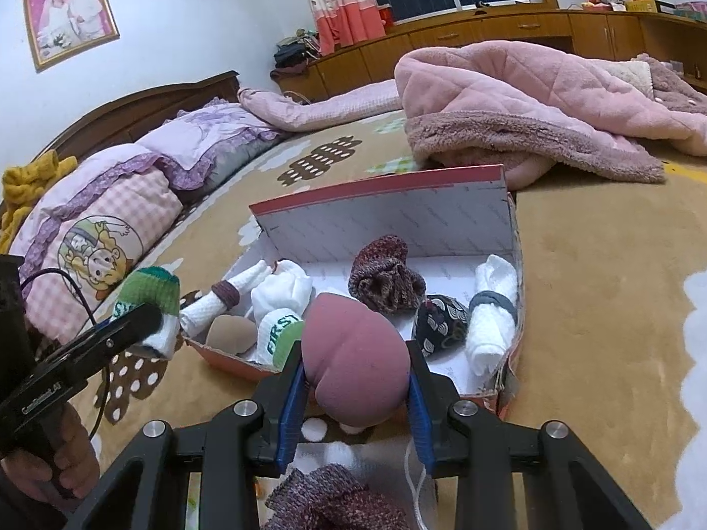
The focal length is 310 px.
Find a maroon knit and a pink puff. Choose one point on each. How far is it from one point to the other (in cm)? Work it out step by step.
Maroon knit: at (381, 280), depth ≈ 23.2 cm
Pink puff: at (356, 359), depth ≈ 9.2 cm
Difference in the image plane ≈ 2.7 cm
Depth difference = 23.2 − 9.2 = 14.0 cm
Total distance = √(difference in the image plane² + depth difference²) = √(2.7² + 14.0²) = 14.3 cm
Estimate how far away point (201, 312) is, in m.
0.265
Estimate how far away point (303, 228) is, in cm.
33.4
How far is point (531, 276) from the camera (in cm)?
22.4
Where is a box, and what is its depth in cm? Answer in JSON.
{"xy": [454, 216], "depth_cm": 24.9}
